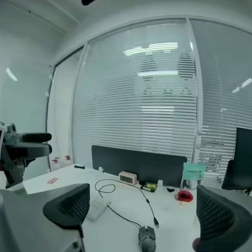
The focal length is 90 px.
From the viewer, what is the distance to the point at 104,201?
0.39 m

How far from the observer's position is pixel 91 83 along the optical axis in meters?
0.98

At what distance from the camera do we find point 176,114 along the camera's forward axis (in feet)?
1.94

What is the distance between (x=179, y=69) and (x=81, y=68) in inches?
44.25

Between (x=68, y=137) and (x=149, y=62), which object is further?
(x=68, y=137)

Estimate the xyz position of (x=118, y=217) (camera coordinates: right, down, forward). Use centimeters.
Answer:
(-4.9, 41.9, 31.4)

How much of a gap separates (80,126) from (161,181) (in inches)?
38.31

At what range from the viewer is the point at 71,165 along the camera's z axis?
909mm

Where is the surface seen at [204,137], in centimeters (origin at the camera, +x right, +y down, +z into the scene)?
(52.4, 6.2, 49.1)

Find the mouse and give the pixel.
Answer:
(147,239)

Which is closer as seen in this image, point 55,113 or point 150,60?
point 150,60

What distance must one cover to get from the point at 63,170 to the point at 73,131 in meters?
0.46

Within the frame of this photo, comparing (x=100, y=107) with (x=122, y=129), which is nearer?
(x=122, y=129)

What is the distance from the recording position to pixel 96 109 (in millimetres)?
916

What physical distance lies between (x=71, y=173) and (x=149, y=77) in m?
1.07

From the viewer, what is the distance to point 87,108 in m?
0.98

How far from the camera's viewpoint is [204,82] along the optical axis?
1.657ft

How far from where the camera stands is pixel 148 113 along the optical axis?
68.1 cm
